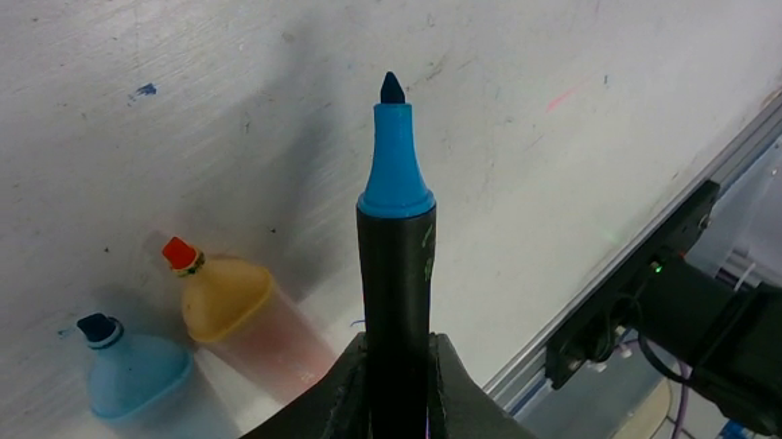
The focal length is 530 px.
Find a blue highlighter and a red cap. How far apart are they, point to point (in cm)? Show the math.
Blue highlighter: pixel (396, 210), depth ≈ 10.2 cm
Red cap: pixel (181, 255), depth ≈ 11.2 cm
Gap across the image ≈ 4.8 cm
Depth gap = 11.2 − 10.2 = 1.0 cm
Straight-line distance = √(gap across the image² + depth gap²) = √(4.8² + 1.0²) = 4.9 cm
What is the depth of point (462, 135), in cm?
17.1
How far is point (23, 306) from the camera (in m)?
0.102
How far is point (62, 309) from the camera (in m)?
0.108
